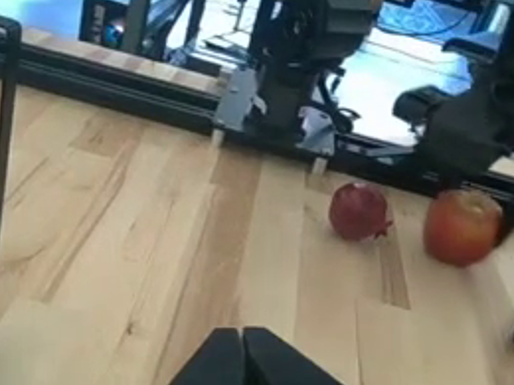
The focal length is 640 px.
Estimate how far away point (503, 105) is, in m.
0.467
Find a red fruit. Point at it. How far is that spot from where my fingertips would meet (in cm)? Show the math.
Where the fingertips would meet: at (249, 357), depth ≈ 11.0 cm
Red fruit: at (358, 206), depth ≈ 53.3 cm
Ahead = object depth - fingertip depth = 53.3 - 11.0 = 42.3 cm
Right of the fingertips ≈ 13.0 cm
Down from the fingertips ≈ -5.2 cm
Distance = √(ahead² + right² + down²) = √(42.3² + 13.0² + (-5.2)²) = 44.6 cm
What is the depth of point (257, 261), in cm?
48.9
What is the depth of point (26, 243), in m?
0.444
